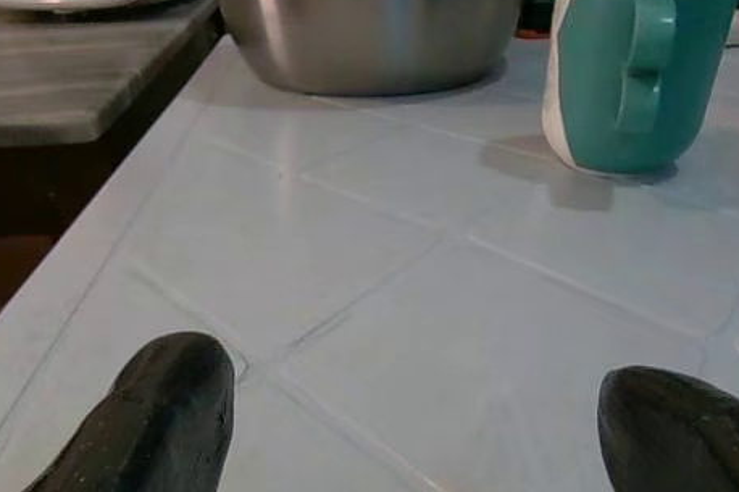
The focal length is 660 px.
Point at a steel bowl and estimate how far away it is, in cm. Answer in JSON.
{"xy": [325, 21], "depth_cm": 42.9}
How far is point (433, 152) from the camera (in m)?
0.365
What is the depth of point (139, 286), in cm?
24.8
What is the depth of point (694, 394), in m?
0.085
